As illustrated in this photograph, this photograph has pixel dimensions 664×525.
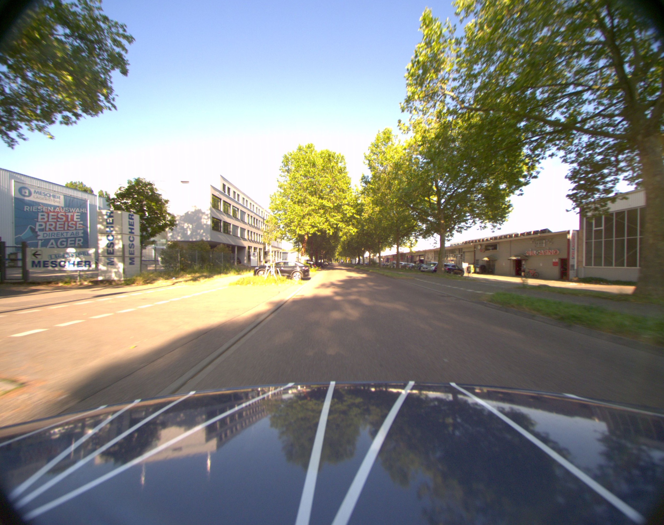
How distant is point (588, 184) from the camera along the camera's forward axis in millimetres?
12100

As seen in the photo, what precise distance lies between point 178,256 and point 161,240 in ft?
69.4

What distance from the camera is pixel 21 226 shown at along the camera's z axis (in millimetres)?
29999

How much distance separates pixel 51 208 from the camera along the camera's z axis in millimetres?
33131

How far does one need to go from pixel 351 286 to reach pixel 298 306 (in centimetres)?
407

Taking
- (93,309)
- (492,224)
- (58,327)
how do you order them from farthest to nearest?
(492,224), (93,309), (58,327)

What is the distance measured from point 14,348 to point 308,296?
8.55 meters

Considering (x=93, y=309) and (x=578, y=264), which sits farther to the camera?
(x=578, y=264)

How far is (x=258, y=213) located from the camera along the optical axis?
5764cm

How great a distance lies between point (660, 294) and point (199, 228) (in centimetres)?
4062

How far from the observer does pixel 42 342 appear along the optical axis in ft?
15.4

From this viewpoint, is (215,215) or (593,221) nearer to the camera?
(593,221)

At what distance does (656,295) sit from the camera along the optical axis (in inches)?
262

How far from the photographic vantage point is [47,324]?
19.7 ft

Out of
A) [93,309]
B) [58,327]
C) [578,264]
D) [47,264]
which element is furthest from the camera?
[578,264]

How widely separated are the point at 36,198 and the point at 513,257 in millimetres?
65525

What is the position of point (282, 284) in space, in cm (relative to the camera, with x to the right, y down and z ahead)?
(-351, 132, 1603)

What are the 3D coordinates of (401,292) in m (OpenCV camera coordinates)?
(2.94, 1.17, 9.99)

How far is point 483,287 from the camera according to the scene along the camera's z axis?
10294mm

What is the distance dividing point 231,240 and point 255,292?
31022 millimetres

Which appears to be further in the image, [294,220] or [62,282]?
[294,220]

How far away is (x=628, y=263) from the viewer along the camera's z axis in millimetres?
19834

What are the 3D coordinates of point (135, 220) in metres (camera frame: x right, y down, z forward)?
(-12.90, -2.94, 15.24)
